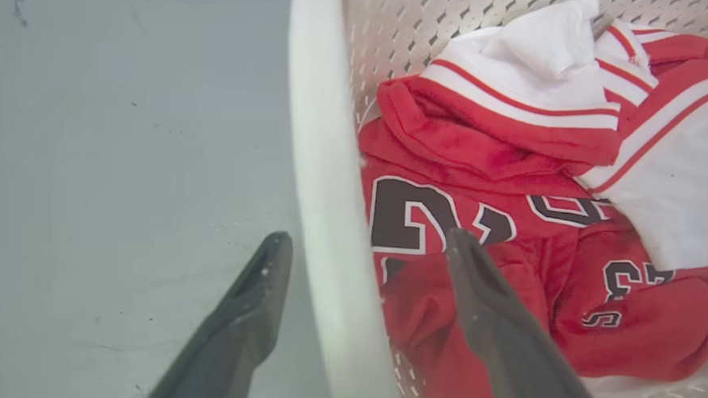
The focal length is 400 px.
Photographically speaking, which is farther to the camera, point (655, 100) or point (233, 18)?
point (233, 18)

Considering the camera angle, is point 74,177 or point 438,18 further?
point 74,177

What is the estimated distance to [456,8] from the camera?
0.620ft

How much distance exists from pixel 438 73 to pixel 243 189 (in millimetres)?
134

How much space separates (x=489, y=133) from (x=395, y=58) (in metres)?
0.064

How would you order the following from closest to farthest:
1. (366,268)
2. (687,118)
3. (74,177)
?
(366,268)
(687,118)
(74,177)

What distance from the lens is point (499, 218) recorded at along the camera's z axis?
0.209 metres

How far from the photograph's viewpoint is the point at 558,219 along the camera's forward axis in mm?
214

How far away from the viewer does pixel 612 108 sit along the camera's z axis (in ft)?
0.639

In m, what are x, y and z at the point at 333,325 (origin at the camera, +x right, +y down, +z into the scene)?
(-0.003, 0.021, 0.063)

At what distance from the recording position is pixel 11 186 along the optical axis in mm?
244

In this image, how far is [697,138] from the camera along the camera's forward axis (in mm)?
199

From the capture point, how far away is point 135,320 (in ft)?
0.778

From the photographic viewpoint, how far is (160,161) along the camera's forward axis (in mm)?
247

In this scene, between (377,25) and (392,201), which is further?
(392,201)

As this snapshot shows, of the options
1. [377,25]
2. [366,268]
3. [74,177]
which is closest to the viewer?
[366,268]

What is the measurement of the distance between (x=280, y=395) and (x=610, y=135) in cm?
23.6

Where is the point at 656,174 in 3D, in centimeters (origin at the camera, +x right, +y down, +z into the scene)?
(16.3, -1.4, 20.0)

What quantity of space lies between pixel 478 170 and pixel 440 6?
0.082m

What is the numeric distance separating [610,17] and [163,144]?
273 mm

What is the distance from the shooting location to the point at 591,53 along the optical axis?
20.2 cm

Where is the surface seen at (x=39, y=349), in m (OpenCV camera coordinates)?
(-0.187, 0.089, 0.235)

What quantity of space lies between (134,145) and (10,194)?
0.263ft
